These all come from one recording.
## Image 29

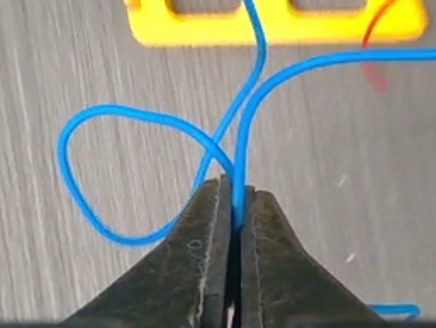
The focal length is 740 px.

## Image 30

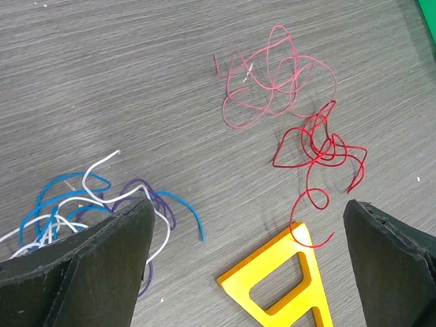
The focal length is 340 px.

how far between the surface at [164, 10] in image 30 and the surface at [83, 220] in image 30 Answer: 19.6cm
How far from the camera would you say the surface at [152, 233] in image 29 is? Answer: 34.8cm
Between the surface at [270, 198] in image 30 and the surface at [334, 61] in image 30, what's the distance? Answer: 16.9cm
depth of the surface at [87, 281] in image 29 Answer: 35.5cm
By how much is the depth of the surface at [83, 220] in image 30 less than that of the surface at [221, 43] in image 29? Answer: 5.3cm
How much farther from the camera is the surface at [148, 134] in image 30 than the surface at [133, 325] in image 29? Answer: 22.3cm
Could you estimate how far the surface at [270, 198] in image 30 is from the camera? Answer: 32.8cm
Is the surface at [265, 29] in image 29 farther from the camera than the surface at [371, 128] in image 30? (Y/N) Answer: N
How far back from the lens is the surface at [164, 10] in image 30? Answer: 31.6cm
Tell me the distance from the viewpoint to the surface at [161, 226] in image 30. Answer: 29.9cm
